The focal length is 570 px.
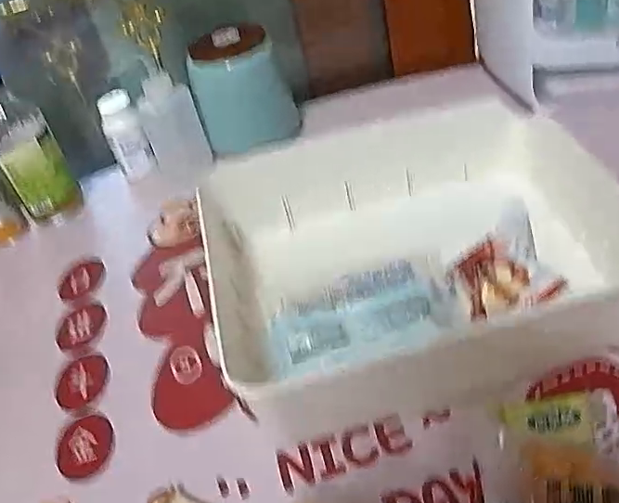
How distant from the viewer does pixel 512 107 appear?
25.78 inches

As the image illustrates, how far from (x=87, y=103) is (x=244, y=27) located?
0.760ft

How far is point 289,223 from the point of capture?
54.0 centimetres

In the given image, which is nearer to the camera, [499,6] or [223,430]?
[223,430]

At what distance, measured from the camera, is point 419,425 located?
0.37 m

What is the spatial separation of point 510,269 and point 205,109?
38.6cm

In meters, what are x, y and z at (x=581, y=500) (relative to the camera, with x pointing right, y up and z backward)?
(0.149, -0.128, -0.262)

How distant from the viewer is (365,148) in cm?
51.0

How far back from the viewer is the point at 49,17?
601mm

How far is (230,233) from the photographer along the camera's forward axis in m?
0.52

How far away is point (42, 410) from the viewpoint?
442mm

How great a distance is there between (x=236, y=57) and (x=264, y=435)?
0.39m

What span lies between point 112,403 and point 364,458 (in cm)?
21.2

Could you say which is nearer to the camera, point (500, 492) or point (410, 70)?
point (500, 492)

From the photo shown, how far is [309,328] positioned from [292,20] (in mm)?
464

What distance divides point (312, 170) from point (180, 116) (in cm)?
18.2

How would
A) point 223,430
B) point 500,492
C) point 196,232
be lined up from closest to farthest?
point 500,492 < point 223,430 < point 196,232

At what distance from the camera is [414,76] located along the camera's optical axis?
77.0 centimetres

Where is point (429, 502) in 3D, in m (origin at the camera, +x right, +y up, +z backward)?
(0.077, -0.157, -0.332)

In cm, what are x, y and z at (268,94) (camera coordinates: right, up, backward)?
(-4.4, 17.5, -61.6)

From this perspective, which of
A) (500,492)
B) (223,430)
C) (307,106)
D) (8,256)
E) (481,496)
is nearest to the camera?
(500,492)

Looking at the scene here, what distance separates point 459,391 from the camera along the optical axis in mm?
375

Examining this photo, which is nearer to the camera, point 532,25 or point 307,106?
point 532,25
